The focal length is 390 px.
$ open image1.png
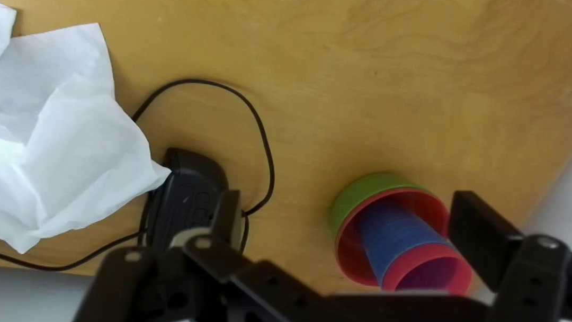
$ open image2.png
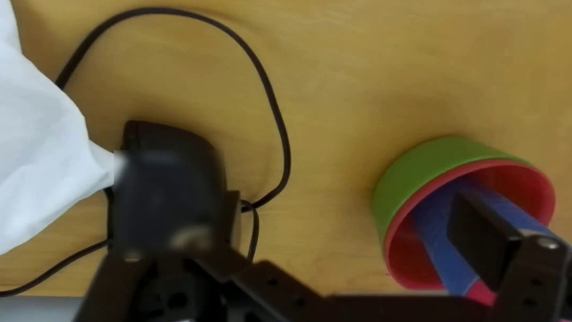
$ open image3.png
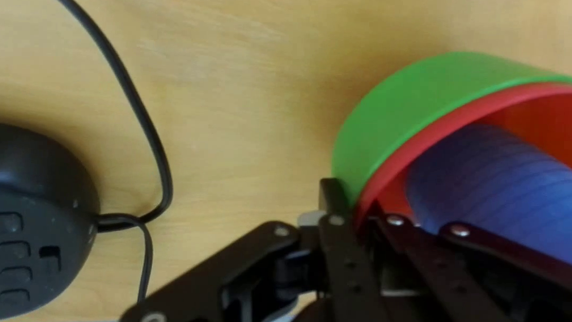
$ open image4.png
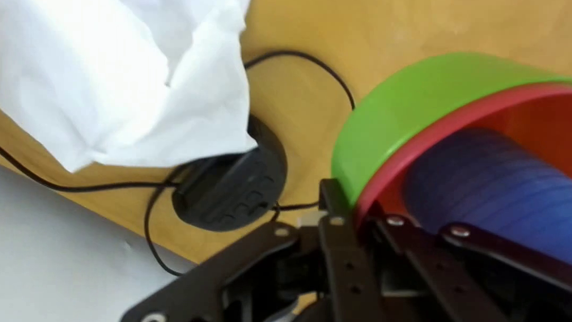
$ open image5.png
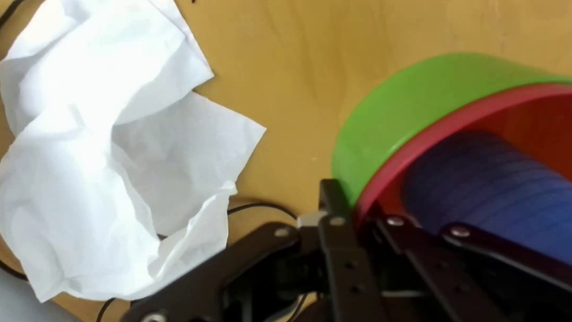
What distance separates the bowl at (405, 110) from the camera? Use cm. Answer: 14 centimeters
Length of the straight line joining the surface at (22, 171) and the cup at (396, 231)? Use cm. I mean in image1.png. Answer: 30 centimeters
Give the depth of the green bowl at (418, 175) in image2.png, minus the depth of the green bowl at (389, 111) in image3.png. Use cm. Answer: 11 centimeters
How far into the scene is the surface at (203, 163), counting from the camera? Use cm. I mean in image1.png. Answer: 34 centimeters
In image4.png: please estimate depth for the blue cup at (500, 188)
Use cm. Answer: 14 centimeters
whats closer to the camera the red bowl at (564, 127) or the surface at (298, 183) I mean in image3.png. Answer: the red bowl at (564, 127)
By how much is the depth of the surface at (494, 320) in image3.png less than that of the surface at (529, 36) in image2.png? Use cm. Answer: 18 centimeters
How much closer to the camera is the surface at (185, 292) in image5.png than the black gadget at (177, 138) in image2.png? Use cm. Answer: 13 centimeters
